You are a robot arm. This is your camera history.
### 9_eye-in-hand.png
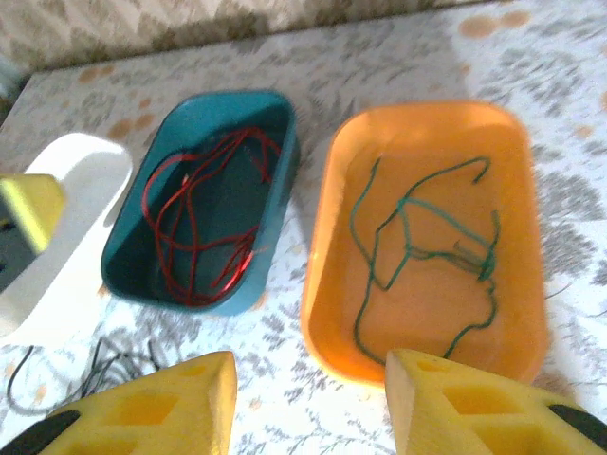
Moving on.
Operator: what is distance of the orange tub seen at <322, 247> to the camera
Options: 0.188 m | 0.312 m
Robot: 0.312 m
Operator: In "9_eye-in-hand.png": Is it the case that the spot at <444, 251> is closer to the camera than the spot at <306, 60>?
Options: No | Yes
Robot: Yes
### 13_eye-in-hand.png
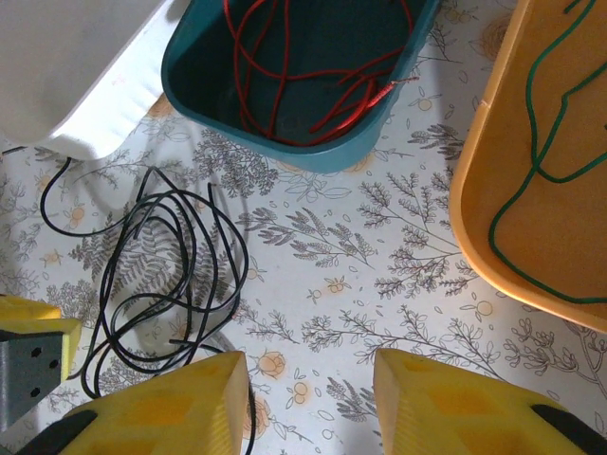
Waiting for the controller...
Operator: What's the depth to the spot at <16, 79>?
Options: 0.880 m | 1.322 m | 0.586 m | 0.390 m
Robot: 0.390 m
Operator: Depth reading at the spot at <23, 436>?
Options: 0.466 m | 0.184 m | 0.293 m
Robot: 0.293 m
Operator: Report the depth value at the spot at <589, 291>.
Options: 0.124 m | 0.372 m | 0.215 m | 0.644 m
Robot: 0.215 m
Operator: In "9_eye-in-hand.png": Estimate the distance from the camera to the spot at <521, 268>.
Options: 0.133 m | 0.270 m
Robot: 0.270 m
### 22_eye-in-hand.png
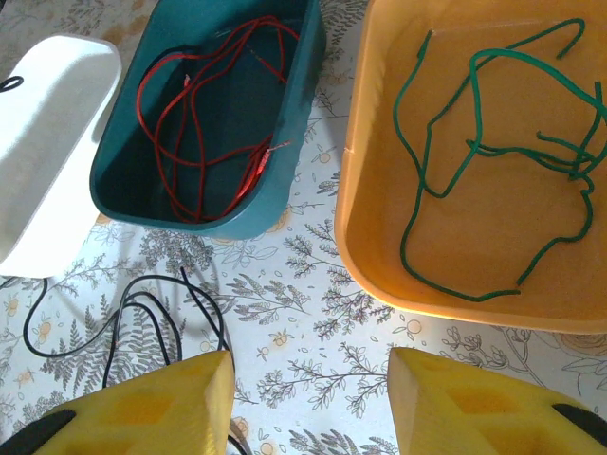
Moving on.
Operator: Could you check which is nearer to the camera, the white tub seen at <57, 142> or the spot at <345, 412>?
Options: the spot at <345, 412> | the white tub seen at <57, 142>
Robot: the spot at <345, 412>
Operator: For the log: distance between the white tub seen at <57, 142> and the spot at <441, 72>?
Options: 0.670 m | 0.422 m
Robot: 0.422 m
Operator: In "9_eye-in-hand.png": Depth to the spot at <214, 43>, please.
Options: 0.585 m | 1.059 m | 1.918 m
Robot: 0.585 m
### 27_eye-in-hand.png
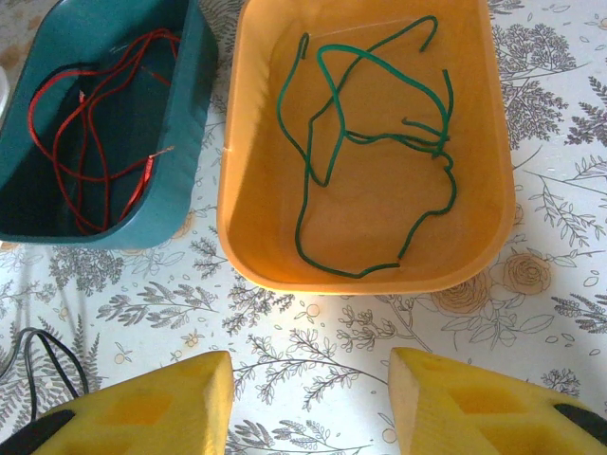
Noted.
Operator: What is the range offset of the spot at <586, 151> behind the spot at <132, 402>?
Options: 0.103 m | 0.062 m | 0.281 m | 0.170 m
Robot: 0.170 m
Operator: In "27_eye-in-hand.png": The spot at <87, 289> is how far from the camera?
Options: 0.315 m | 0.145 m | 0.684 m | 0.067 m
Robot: 0.315 m
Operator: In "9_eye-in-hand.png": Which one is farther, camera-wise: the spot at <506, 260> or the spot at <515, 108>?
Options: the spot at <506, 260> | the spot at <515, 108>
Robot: the spot at <515, 108>
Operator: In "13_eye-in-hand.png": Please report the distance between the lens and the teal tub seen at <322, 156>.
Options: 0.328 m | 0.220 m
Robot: 0.220 m
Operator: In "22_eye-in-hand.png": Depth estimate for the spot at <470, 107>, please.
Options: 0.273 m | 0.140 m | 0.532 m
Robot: 0.273 m
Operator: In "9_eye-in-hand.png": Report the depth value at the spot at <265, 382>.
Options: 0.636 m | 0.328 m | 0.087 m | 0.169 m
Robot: 0.328 m
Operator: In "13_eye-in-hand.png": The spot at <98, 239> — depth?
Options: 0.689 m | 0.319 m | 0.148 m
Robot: 0.319 m
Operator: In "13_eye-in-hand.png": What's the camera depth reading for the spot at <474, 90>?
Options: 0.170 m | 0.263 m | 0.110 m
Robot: 0.263 m
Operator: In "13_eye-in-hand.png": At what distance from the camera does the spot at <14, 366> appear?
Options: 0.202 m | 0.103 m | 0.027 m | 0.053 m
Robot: 0.202 m
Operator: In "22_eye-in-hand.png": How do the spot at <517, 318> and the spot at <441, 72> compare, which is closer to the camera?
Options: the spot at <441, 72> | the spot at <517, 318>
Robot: the spot at <517, 318>
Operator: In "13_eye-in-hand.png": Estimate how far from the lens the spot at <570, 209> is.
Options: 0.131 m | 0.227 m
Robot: 0.227 m
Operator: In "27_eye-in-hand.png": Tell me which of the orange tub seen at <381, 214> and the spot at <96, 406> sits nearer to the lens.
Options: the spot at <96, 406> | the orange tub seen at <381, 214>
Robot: the spot at <96, 406>
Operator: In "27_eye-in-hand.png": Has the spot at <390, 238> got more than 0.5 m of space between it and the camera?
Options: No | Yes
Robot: No
